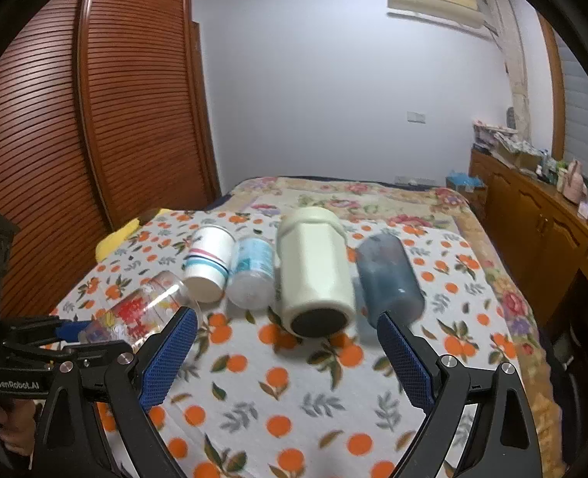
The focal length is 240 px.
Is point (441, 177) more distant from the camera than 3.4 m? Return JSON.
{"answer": false}
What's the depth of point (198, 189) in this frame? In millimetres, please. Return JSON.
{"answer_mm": 1278}
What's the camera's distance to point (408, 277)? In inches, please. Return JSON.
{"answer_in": 8}
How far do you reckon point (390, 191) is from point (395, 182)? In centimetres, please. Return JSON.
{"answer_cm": 94}
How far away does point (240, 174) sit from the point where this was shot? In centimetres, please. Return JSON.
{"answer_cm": 240}
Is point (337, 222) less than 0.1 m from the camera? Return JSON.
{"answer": false}
